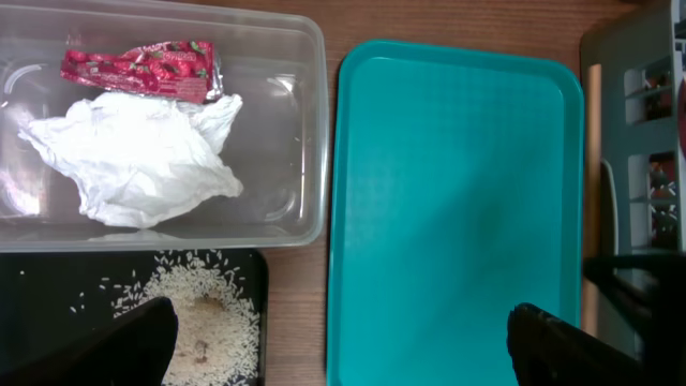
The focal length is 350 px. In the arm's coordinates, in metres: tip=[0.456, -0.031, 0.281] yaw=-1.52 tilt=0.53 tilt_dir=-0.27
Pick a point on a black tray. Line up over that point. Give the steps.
Black tray: at (41, 326)
Going straight down, the gripper lands at: (297, 243)
Gap right in the picture ≈ -0.241 m
Gap up in the picture ≈ -0.086 m
Picture right, in the arm's axes = (cos(yaw), sin(yaw)) = (cos(-1.52), sin(-1.52)) = (0.051, -0.999)
Picture up, in the arm's axes = (-sin(yaw), cos(yaw)) = (0.999, 0.051)
Move = gap right × picture right + gap up × picture up = -0.241 × (0.051, -0.999) + (-0.086) × (0.999, 0.051) = (-0.098, 0.236) m
Target = tip + move = (0.456, -0.031) + (-0.098, 0.236) = (0.358, 0.205) m
Distance to move = √((-0.098)² + 0.236²) = 0.256 m
Lined up before moving (within 0.02 m)? 0.256 ≥ 0.02, so no
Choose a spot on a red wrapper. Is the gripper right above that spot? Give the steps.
Red wrapper: at (167, 69)
Going straight down, the gripper lands at: (297, 243)
Gap right in the picture ≈ -0.120 m
Gap up in the picture ≈ 0.158 m
Picture right, in the arm's axes = (cos(yaw), sin(yaw)) = (cos(-1.52), sin(-1.52)) = (0.051, -0.999)
Picture up, in the arm's axes = (-sin(yaw), cos(yaw)) = (0.999, 0.051)
Move = gap right × picture right + gap up × picture up = -0.120 × (0.051, -0.999) + 0.158 × (0.999, 0.051) = (0.152, 0.128) m
Target = tip + move = (0.456, -0.031) + (0.152, 0.128) = (0.608, 0.097) m
Distance to move = √(0.152² + 0.128²) = 0.199 m
Lined up (within 0.02 m)? 0.199 ≥ 0.02, so no
